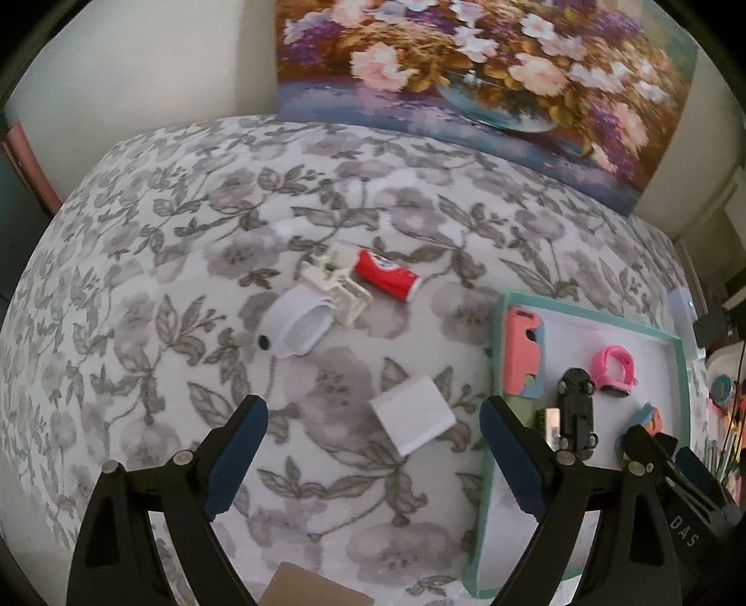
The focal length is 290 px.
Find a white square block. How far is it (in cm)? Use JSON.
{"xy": [413, 415], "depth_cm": 17.0}
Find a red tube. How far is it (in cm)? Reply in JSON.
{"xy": [385, 277], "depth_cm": 21.8}
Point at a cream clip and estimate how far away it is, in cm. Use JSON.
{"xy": [336, 284], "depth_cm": 18.9}
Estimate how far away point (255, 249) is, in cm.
24.4
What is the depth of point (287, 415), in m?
0.190
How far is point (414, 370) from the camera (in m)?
0.208
